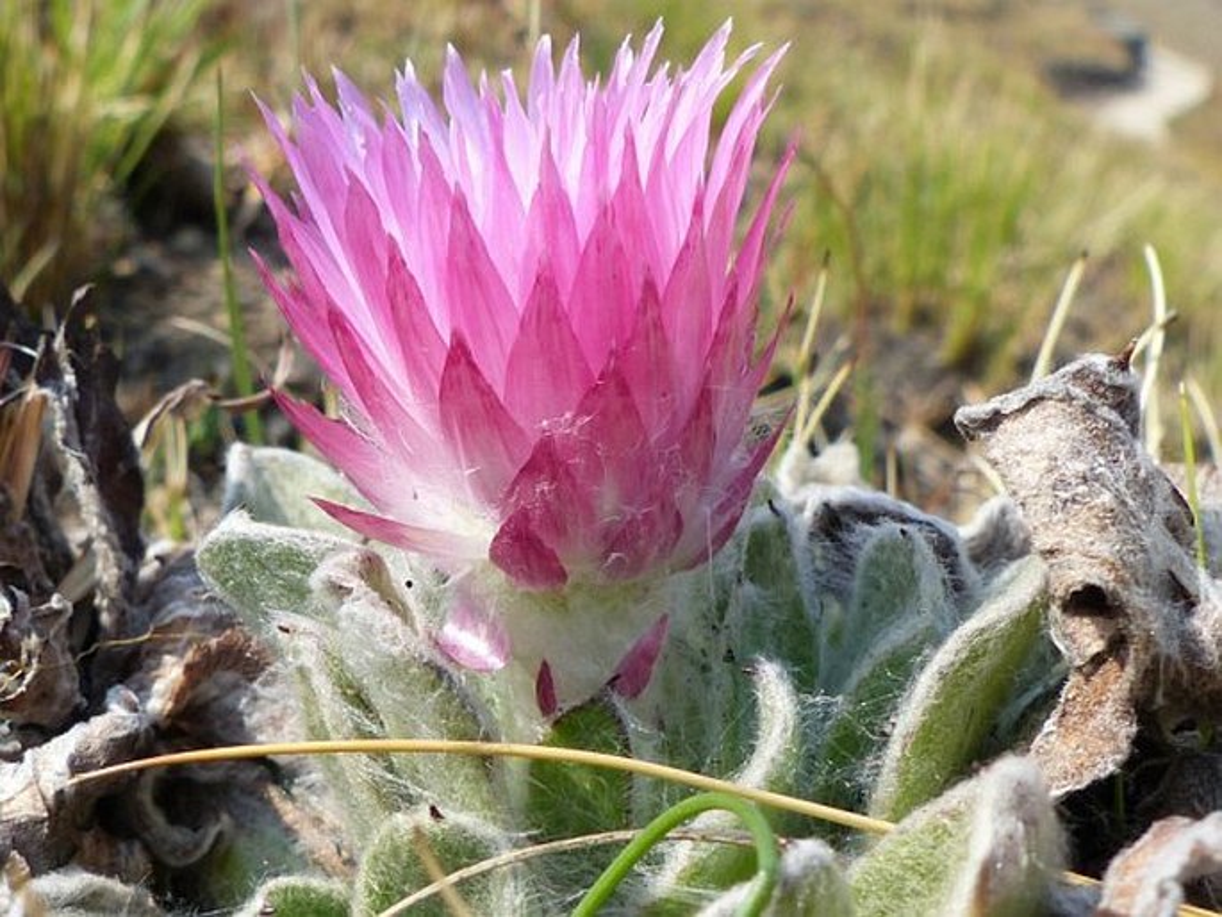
Ignore everything else; how wide is the pink petal seen at (478, 293) in m? Digits only. -> 0.005
Along the viewing direction, how far away is the green leaf seen at (728, 646) in m? Digits only. -> 0.210
which is deeper the small green shoot seen at (227, 268) or the thin yellow straw seen at (498, 753) -> small green shoot
Report the depth value at the helichrysum ecklonis plant. Report lengths in m. Digits only. -> 0.182
